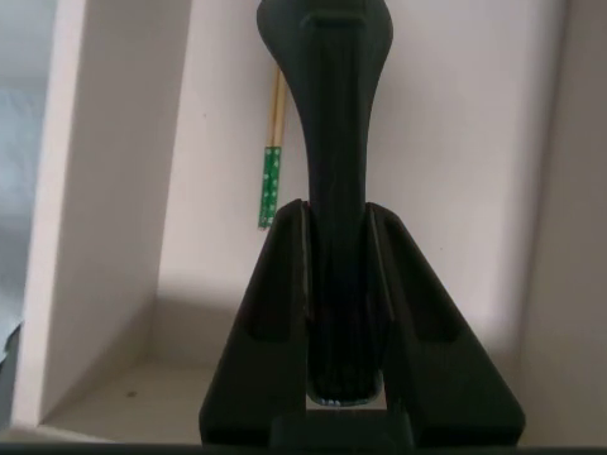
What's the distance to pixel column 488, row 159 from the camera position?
about 377 millimeters
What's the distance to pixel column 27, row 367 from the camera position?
about 263 millimeters
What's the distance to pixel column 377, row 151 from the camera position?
about 388 millimeters
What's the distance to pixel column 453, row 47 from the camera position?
about 377 millimeters
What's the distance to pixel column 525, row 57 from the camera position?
about 371 millimeters
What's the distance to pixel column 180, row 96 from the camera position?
about 382 millimeters
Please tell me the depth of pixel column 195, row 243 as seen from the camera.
about 396 millimeters
